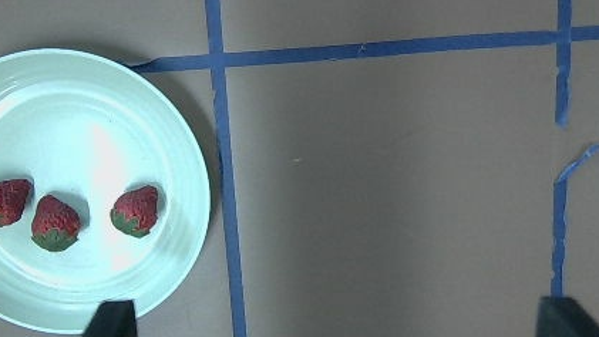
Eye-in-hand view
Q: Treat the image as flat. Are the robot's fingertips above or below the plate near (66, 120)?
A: below
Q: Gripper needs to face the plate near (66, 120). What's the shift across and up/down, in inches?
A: left: 6.7, up: 0.0
